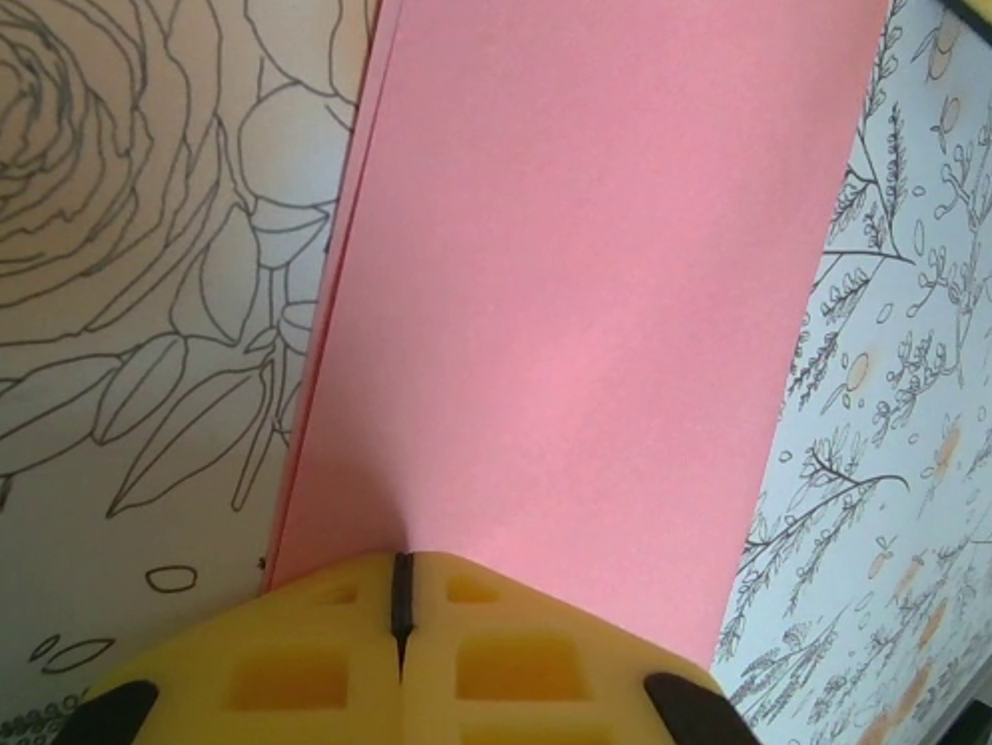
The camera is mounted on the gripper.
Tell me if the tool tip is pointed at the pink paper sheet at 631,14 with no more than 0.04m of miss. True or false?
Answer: False
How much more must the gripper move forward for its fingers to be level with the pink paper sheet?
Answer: 0.025m
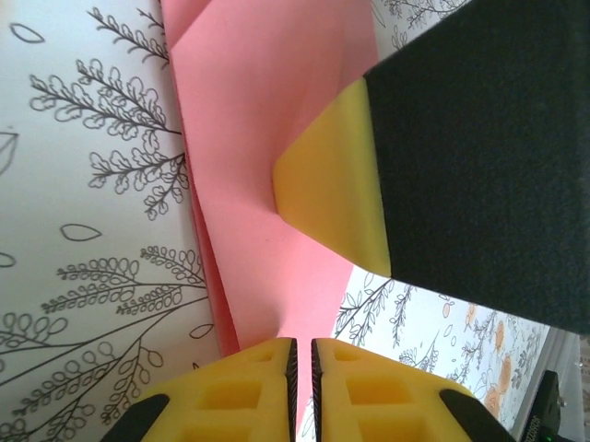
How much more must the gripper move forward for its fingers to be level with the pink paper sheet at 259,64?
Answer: 0.041m
